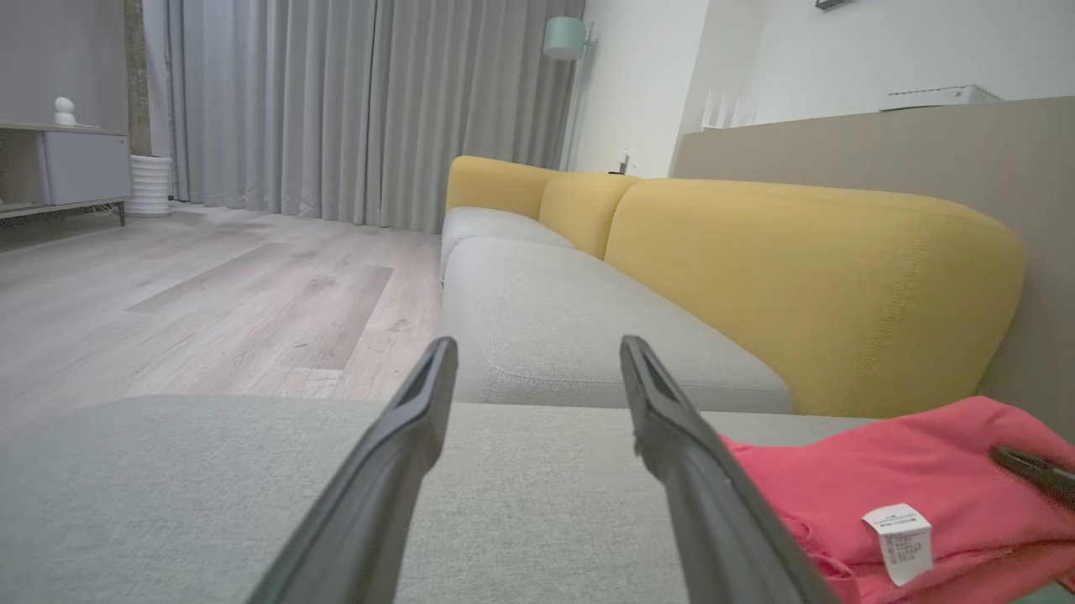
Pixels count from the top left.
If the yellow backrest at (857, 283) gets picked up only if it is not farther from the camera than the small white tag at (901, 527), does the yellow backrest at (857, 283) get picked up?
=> no
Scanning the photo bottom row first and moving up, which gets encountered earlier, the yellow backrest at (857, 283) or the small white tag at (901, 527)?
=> the small white tag
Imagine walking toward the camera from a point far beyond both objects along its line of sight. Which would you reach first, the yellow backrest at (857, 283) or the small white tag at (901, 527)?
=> the yellow backrest
